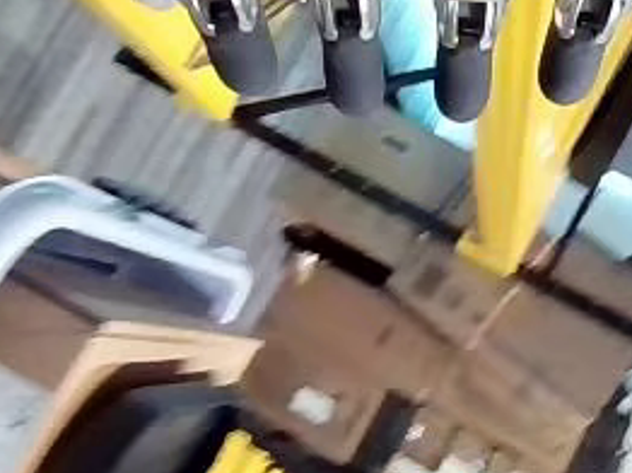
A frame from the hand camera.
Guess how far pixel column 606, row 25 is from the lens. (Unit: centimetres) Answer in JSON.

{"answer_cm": 16.0}

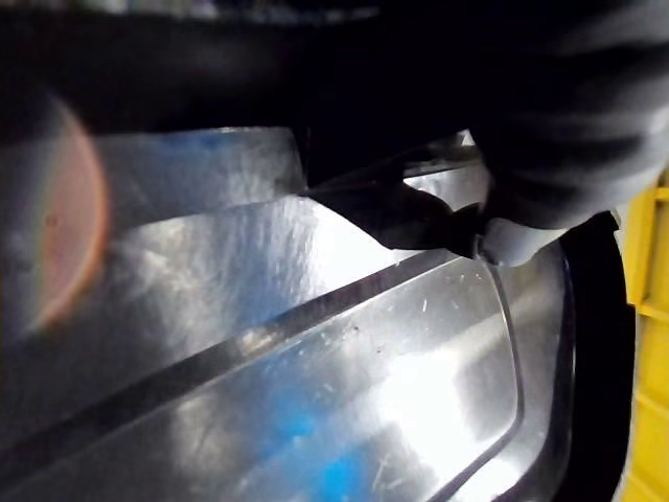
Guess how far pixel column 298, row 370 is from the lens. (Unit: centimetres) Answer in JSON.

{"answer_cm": 8.2}

